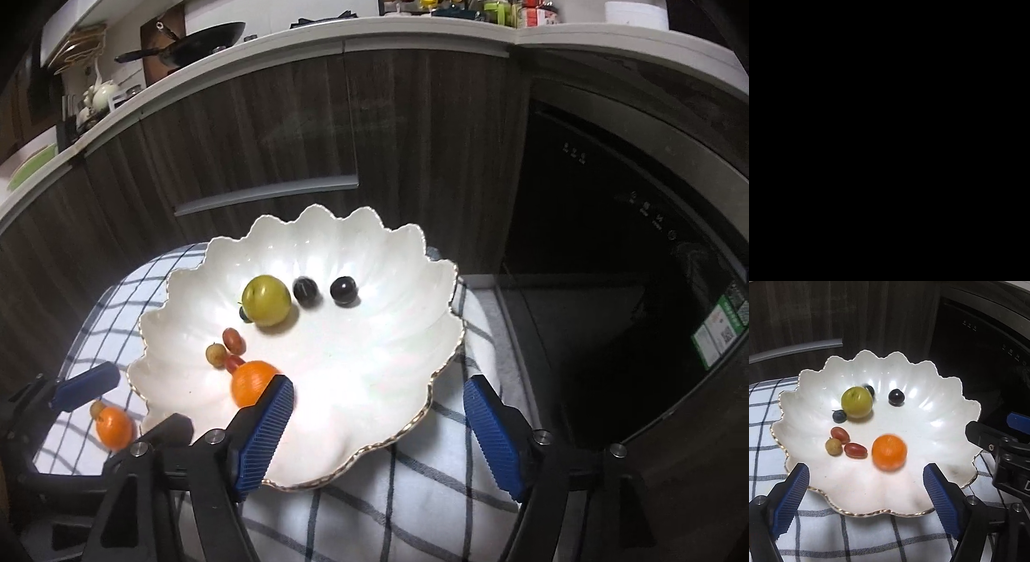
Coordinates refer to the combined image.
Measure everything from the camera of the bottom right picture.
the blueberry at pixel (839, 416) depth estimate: 26.6cm
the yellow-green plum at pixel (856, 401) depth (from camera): 24.6cm
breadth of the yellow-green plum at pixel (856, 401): 4.6cm
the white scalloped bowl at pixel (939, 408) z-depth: 27.1cm
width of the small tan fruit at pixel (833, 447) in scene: 2.3cm
